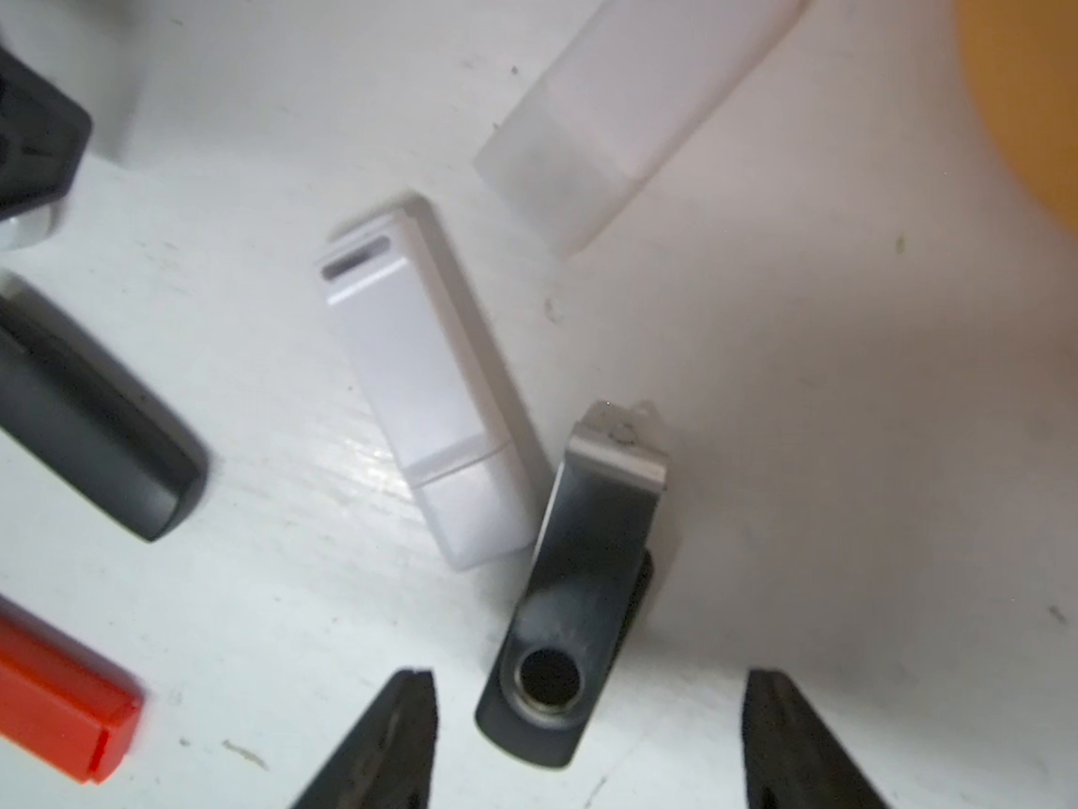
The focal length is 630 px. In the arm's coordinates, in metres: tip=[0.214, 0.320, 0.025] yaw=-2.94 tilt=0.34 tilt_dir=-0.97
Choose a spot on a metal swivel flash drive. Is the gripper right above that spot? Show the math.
Metal swivel flash drive: at (578, 577)
Going straight down, the gripper lands at: (581, 667)
Gap right in the picture: about -0.001 m
Gap up in the picture: about 0.015 m
Picture right, in the arm's axes = (cos(yaw), sin(yaw)) = (cos(-2.94), sin(-2.94)) = (-0.980, -0.200)
Picture up, in the arm's axes = (-sin(yaw), cos(yaw)) = (0.200, -0.980)
Move = gap right * picture right + gap up * picture up = -0.001 * (-0.980, -0.200) + 0.015 * (0.200, -0.980) = (0.004, -0.014) m
Target = tip + move = (0.214, 0.320) + (0.004, -0.014) = (0.218, 0.306) m
Length of the move = sqrt(0.004^2 + (-0.014)^2) = 0.015 m
Lined up (within 0.02 m)? 0.015 < 0.02, so yes
